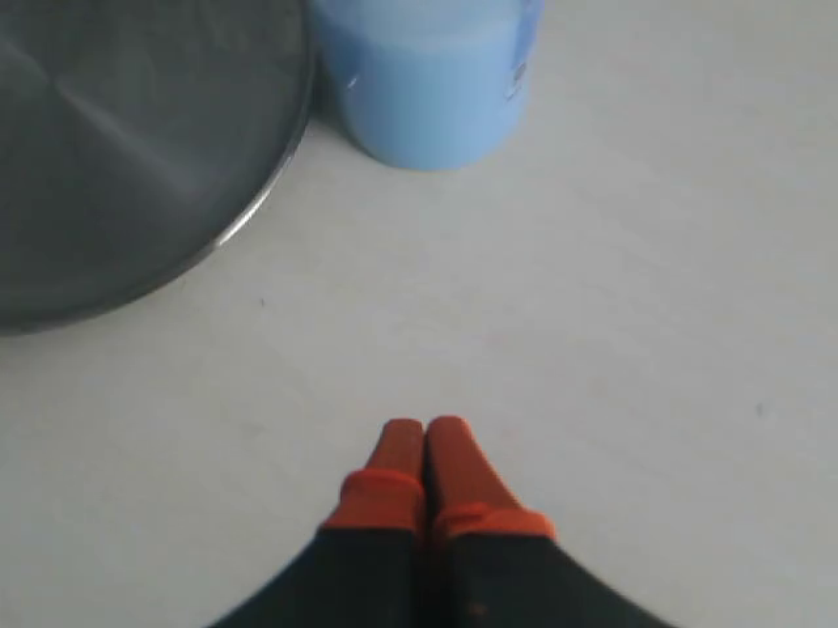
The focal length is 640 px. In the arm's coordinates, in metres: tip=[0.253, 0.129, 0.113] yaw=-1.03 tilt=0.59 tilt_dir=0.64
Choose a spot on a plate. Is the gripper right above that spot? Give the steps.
Plate: at (119, 157)
Where the gripper would land: (435, 455)
Error right in the image ≈ -0.135 m
Error up in the image ≈ 0.119 m
Image right, in the arm's axes = (cos(yaw), sin(yaw)) = (cos(-1.03), sin(-1.03)) = (0.515, -0.857)
Image up, in the arm's axes = (-sin(yaw), cos(yaw)) = (0.857, 0.515)
Move = error right × image right + error up × image up = -0.135 × (0.515, -0.857) + 0.119 × (0.857, 0.515) = (0.032, 0.177) m
Goal = tip + move = (0.253, 0.129) + (0.032, 0.177) = (0.285, 0.306) m
Length of the move = √(0.032² + 0.177²) = 0.180 m
Lined up (within 0.02 m)? 0.180 ≥ 0.02, so no
